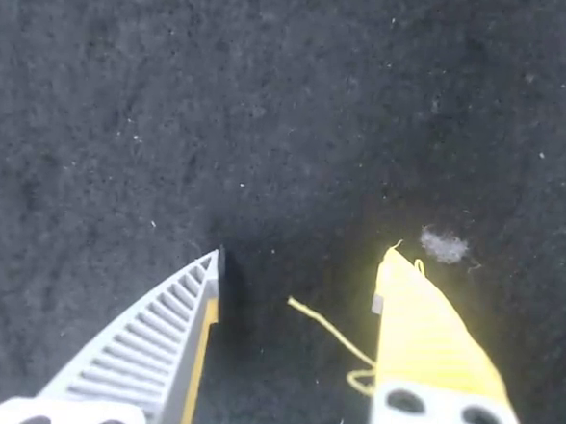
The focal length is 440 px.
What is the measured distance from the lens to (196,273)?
0.107m

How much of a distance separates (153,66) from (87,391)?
80 millimetres

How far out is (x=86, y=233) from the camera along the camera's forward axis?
11.5 cm

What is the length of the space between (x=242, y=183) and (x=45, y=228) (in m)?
0.053

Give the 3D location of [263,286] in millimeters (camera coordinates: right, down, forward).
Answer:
(-5, 20, 121)

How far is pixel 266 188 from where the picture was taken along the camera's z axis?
0.391 ft

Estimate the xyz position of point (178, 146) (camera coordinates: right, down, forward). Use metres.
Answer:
(-0.028, -0.018, 0.116)

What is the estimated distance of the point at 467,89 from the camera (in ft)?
0.405

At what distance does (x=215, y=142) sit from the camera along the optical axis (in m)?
0.117

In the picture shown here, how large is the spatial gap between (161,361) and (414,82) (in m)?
0.096

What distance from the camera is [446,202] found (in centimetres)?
12.5

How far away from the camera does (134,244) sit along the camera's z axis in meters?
0.117

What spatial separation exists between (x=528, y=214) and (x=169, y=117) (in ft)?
0.341

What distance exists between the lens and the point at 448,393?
0.248 ft

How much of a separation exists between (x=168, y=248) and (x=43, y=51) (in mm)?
60

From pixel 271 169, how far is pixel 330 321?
0.045m

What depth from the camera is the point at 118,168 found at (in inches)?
4.53

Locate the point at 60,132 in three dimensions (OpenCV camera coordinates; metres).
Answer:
(-0.058, -0.021, 0.113)
